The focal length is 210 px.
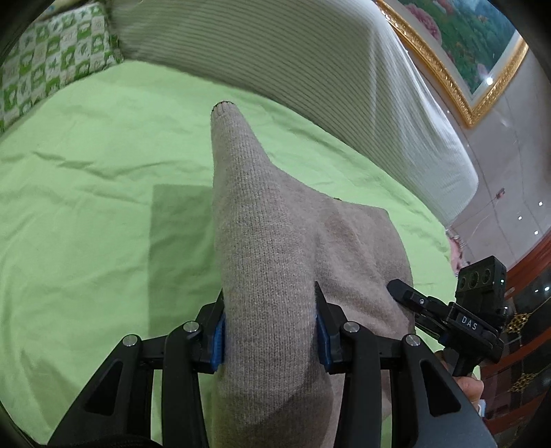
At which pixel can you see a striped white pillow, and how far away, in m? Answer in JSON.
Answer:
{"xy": [293, 55], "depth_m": 0.306}

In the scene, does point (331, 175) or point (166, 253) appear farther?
point (331, 175)

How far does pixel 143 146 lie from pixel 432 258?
0.786m

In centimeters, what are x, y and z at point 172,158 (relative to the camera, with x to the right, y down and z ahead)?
(-13.1, -9.7, 25.1)

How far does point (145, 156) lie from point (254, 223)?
0.223 m

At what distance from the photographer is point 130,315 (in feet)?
0.469

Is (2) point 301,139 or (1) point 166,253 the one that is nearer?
(1) point 166,253

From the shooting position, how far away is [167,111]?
0.280 metres

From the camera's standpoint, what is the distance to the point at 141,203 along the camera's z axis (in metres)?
0.200

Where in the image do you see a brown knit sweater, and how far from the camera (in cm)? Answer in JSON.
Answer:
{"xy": [275, 261], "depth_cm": 8.9}

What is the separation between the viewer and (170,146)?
25.7 centimetres

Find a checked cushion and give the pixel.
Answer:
[55, 58]

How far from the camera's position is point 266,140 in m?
0.366

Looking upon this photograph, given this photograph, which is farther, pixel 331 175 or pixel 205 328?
pixel 331 175

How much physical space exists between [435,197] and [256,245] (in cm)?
79.4

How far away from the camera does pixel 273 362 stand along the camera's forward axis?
0.070 meters

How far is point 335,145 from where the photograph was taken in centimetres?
45.5

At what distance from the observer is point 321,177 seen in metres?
0.405

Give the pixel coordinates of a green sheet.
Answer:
[86,214]

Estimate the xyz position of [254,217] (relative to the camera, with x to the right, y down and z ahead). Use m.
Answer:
(-0.008, -0.006, 0.098)

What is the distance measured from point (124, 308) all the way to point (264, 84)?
439 millimetres
